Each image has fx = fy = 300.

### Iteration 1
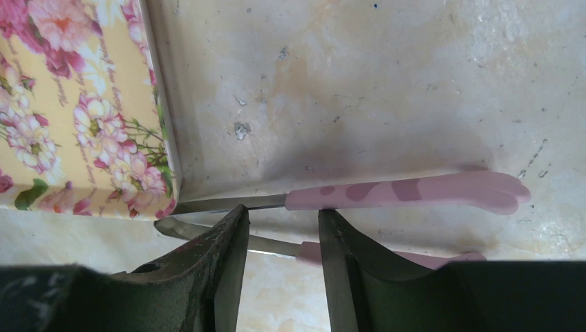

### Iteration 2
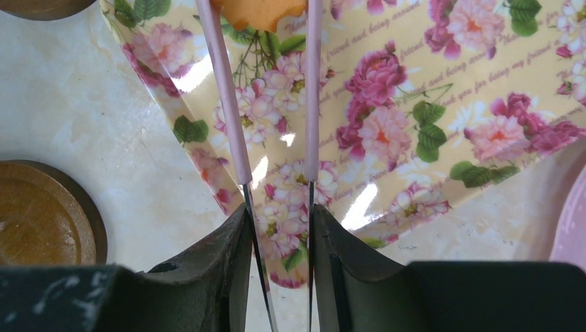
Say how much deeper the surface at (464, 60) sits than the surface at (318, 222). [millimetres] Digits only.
53
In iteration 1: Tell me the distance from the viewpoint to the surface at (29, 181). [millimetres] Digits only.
197
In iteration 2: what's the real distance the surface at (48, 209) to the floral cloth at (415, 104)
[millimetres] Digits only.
235
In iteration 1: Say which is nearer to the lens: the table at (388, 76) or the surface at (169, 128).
table at (388, 76)
